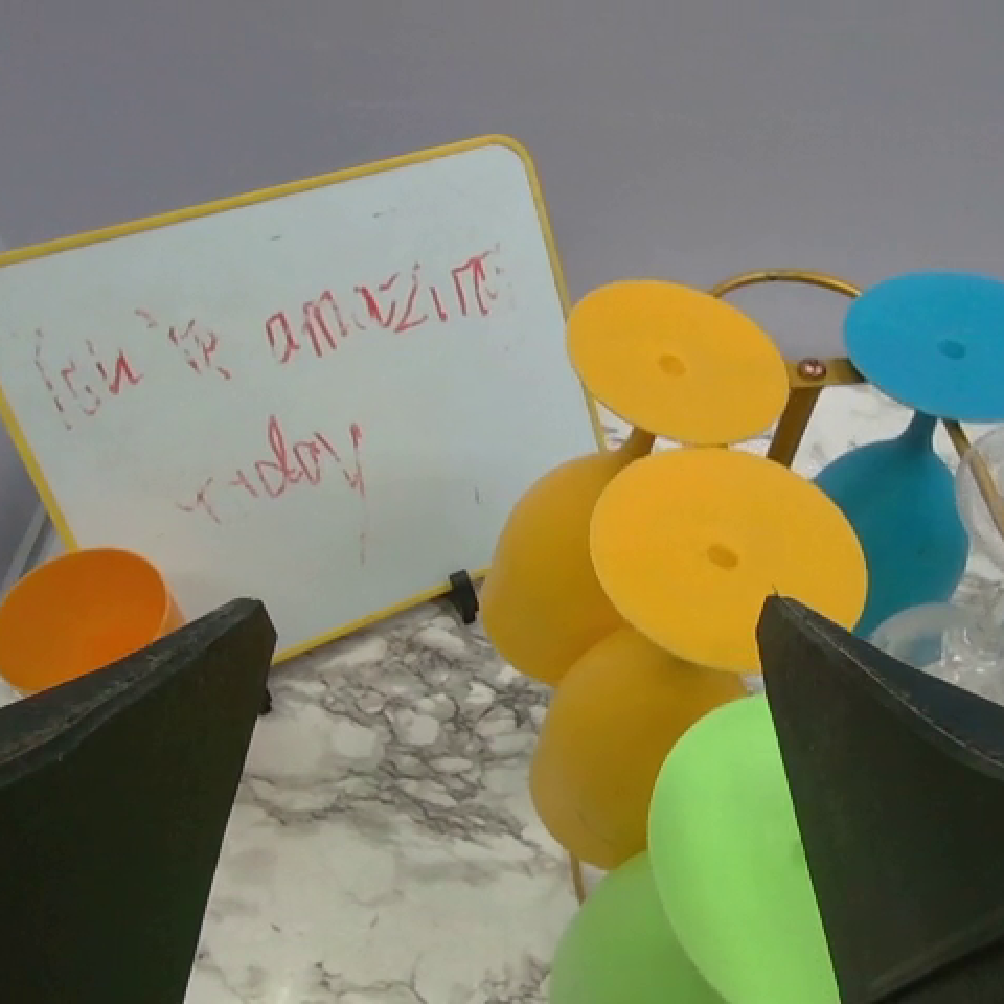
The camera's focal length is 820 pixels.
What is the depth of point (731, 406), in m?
0.26
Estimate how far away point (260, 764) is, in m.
0.52
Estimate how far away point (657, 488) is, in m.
0.23
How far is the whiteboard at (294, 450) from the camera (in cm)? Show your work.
Real size ≈ 27.8 cm
Edges: (234, 199), (339, 634)
Size in the image = √((339 − 234)² + (634 − 199)²) = 447 px
Distance = focal length × real size / size in the image = 820 × 27.8 / 447 = 51.0 cm
